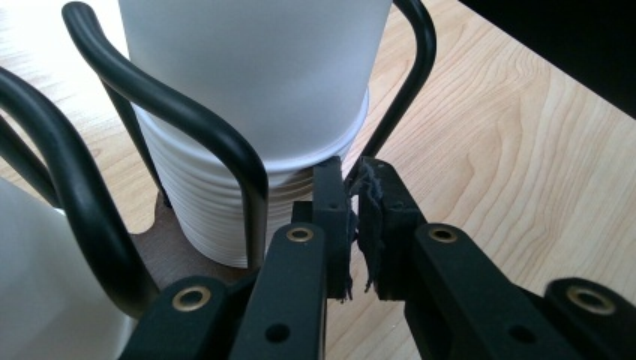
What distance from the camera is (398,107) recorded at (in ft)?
0.41

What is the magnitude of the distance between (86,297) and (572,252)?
0.912ft

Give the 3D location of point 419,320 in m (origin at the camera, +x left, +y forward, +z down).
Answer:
(-0.023, 0.073, 0.031)

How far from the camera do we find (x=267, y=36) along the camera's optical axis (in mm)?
66

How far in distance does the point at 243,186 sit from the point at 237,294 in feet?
0.08

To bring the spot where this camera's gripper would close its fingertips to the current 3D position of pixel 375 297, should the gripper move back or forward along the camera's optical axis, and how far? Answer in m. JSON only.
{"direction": "forward", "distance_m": 0.068}

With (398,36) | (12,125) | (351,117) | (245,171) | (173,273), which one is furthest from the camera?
(398,36)

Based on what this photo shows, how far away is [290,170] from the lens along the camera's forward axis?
9.2 cm

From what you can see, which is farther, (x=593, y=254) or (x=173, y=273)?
(x=593, y=254)

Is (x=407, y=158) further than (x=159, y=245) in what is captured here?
Yes

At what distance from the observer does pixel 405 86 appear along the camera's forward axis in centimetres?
11.7

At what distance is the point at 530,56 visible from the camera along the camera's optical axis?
1.168 feet

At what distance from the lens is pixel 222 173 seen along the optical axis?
9.3cm

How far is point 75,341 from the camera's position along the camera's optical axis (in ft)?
0.23

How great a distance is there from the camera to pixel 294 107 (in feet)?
0.27

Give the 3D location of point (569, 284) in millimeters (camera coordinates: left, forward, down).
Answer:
(-45, 59, 19)

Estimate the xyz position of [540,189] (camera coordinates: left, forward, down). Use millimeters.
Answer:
(-173, 252, 7)

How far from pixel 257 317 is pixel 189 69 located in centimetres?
5.4

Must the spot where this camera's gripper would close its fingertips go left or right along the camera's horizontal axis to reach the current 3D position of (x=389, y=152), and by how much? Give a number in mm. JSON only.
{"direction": "right", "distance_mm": 43}

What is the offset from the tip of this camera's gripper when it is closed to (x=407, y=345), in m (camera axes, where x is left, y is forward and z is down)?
(-0.038, 0.059, 0.081)

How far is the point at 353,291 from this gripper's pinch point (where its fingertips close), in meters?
0.09

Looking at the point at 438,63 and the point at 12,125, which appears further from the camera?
the point at 438,63

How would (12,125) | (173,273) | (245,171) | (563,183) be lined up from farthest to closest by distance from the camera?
(563,183), (12,125), (173,273), (245,171)

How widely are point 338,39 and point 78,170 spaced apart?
5.6 cm

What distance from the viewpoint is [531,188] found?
0.25 metres

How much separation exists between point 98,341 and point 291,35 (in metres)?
0.08

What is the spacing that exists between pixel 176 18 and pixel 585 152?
348 millimetres
